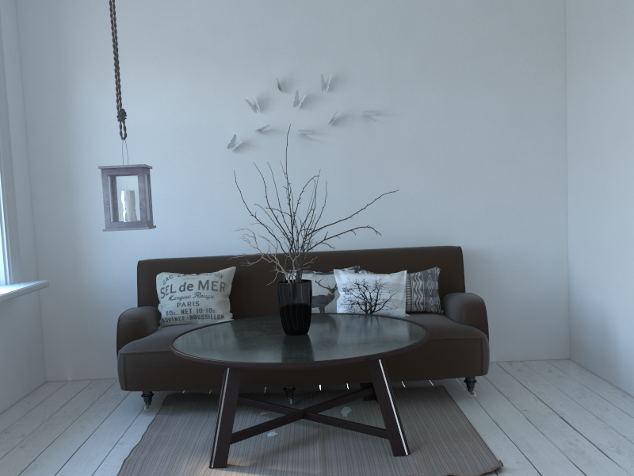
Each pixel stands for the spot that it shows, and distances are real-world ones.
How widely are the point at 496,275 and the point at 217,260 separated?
1909 millimetres

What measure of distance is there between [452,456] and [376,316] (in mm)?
1055

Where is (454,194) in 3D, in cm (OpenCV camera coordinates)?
(94, -29, 483)

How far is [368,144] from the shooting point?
4801 mm

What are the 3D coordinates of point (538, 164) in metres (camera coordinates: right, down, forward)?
(1.50, -0.49, 4.83)

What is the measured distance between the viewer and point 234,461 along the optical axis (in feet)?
10.4

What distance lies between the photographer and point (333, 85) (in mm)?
4777

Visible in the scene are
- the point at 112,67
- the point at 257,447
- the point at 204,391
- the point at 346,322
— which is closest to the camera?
the point at 257,447

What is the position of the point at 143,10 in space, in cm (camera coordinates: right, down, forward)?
(-116, -151, 473)

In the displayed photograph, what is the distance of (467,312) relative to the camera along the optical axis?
4.07m

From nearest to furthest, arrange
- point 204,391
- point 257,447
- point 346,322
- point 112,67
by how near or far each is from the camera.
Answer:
point 257,447, point 346,322, point 204,391, point 112,67

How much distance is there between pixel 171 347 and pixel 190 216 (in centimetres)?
163

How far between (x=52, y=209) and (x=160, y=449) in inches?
85.1

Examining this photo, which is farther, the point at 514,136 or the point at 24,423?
the point at 514,136

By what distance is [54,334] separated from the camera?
482 centimetres

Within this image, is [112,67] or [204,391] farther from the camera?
[112,67]

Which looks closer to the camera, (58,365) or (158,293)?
(158,293)

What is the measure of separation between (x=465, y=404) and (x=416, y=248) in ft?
3.77

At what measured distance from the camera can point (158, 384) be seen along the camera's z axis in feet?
12.7

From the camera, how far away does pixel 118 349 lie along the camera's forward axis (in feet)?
13.2

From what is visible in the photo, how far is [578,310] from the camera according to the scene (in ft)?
15.5

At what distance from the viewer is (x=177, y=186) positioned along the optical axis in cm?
479

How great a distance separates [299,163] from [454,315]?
58.3 inches
